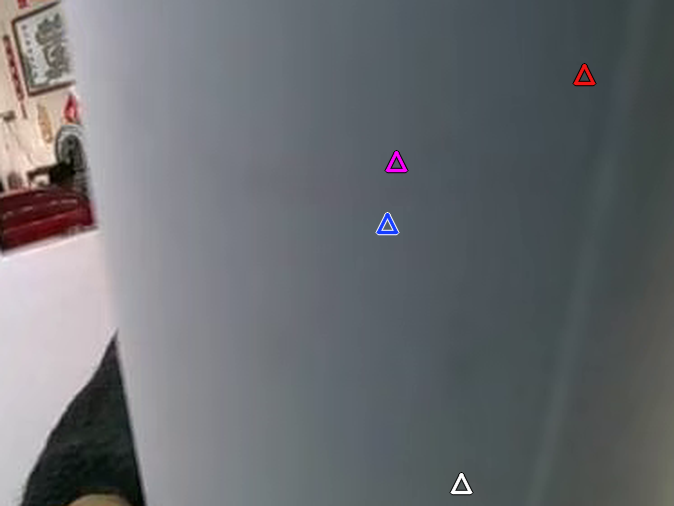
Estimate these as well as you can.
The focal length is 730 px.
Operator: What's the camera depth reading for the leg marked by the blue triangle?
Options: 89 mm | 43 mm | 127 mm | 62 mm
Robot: 43 mm
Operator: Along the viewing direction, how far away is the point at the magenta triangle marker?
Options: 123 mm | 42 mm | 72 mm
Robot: 42 mm
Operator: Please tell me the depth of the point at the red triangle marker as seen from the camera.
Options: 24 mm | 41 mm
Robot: 41 mm
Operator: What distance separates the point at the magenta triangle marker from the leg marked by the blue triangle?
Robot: 4 mm.
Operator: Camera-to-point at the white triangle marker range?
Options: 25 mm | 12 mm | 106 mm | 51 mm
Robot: 51 mm
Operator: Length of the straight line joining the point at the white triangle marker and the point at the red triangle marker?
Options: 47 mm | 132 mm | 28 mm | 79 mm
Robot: 28 mm
